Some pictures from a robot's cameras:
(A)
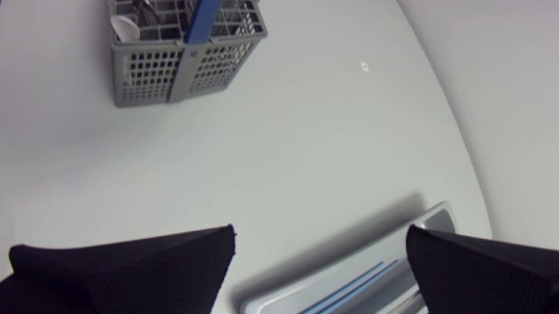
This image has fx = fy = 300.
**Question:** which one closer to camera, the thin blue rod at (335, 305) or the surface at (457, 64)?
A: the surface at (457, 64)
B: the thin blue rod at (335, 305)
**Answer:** B

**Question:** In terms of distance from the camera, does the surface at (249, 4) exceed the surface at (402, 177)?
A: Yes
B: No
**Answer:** B

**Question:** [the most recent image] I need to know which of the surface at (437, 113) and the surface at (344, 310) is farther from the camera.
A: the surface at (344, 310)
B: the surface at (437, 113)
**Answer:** B

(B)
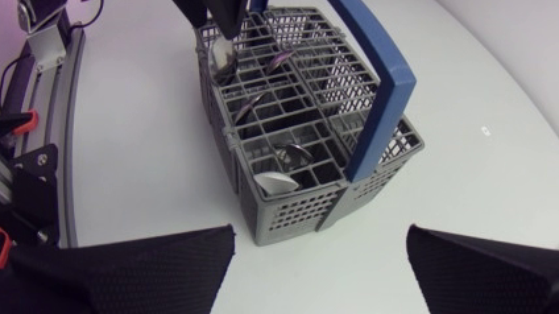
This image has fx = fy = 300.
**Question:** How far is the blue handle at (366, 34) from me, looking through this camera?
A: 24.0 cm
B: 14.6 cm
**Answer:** B

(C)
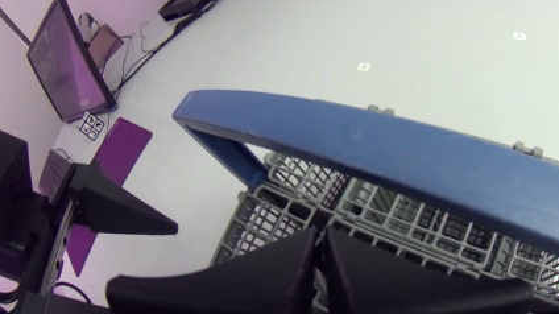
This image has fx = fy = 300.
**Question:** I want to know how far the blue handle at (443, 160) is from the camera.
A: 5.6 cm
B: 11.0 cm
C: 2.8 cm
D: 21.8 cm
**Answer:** A

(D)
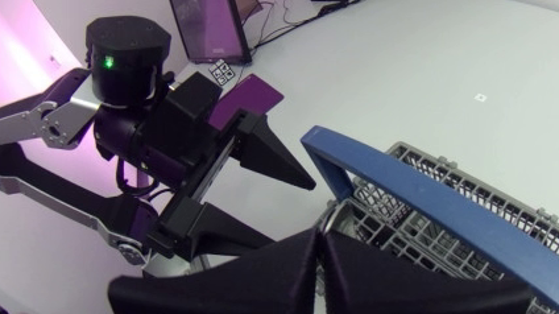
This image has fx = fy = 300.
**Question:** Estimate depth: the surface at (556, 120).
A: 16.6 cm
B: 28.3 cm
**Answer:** B

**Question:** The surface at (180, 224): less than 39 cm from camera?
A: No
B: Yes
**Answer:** B

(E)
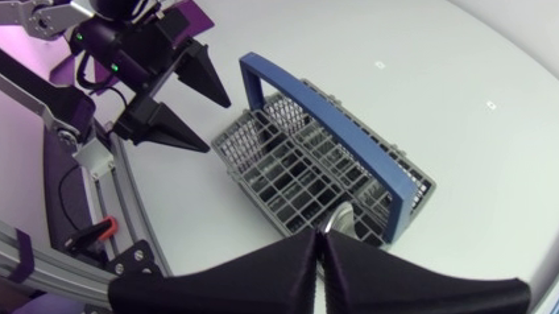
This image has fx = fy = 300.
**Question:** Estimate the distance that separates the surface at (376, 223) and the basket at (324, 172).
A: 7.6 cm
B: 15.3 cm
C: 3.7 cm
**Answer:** A

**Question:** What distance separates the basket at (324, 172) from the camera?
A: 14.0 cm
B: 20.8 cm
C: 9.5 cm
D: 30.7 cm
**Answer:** D

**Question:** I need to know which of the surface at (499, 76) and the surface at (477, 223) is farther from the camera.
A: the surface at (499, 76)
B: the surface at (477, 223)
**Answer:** A

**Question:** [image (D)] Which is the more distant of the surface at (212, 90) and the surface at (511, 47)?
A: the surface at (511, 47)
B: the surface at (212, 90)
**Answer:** A

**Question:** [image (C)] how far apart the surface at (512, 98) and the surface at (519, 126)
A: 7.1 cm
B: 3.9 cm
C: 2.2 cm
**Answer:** B

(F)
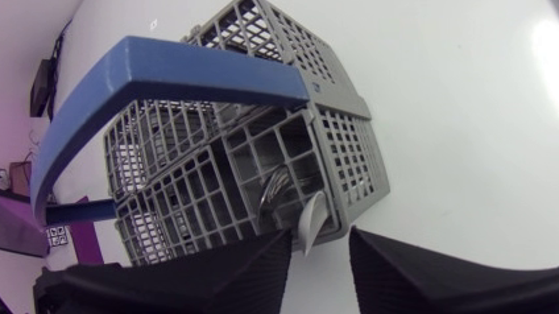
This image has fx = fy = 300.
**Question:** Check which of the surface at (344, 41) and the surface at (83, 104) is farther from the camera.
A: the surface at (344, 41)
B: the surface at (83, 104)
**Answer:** A

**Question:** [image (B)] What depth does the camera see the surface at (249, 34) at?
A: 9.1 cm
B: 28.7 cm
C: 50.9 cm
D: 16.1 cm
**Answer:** B

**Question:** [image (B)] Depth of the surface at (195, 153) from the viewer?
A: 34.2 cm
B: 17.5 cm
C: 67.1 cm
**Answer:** A

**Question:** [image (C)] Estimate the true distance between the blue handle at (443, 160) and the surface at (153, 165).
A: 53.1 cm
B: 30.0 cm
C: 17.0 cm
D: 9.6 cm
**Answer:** A

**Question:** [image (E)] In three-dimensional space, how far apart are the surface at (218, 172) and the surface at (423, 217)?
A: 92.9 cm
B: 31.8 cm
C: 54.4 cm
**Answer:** B

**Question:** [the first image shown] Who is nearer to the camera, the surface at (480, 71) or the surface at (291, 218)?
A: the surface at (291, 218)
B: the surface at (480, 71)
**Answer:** A

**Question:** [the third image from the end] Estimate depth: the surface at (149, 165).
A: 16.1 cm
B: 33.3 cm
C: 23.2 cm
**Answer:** C

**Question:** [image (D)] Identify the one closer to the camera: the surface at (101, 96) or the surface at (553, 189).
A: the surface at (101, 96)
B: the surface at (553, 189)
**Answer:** A

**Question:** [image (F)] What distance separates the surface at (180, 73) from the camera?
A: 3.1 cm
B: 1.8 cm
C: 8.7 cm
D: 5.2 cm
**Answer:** C

